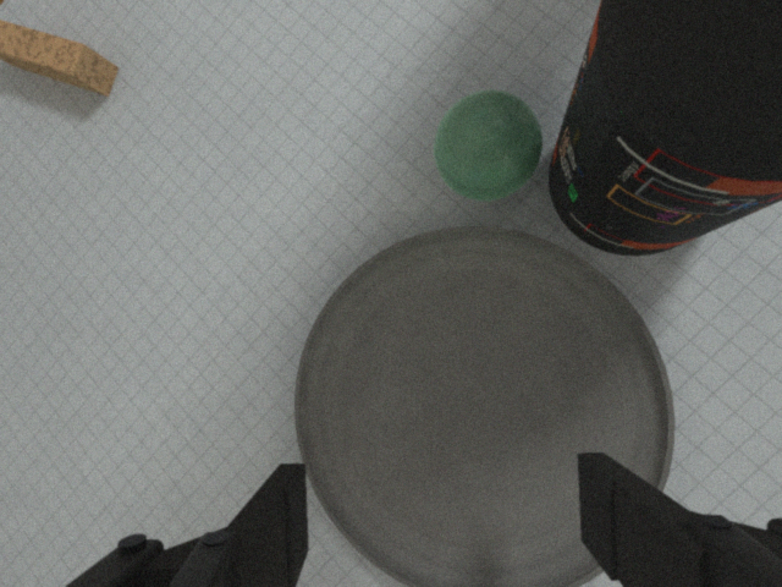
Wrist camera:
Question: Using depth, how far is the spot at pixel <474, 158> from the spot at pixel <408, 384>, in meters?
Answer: Roughly 0.100 metres.

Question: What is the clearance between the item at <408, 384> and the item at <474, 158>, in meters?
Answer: Roughly 0.010 metres.

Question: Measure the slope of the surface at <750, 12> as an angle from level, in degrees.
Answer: Roughly 58 deg.

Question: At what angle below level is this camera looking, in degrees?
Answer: Roughly 76 deg.

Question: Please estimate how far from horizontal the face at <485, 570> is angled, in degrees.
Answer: Roughly 20 deg.

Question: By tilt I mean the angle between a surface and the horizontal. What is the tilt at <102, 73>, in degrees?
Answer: Roughly 90 deg.

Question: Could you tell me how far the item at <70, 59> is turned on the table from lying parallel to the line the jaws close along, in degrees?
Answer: Roughly 24 deg.

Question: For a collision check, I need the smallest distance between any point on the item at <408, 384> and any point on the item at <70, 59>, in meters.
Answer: Roughly 0.178 metres.

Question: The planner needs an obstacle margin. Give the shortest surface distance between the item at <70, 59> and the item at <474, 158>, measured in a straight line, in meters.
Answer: Roughly 0.192 metres.

